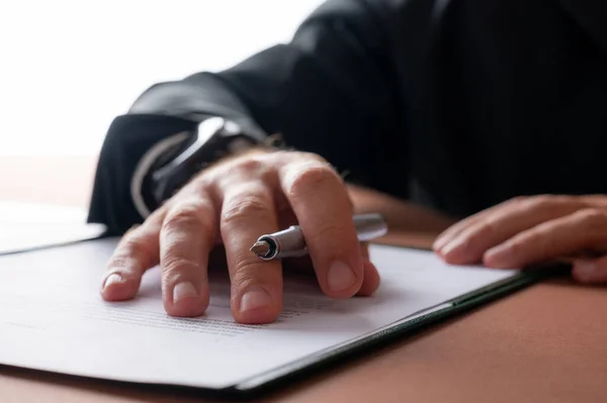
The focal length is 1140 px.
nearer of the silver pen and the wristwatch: The silver pen
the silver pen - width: 1.2 centimetres
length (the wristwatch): 8.3 centimetres
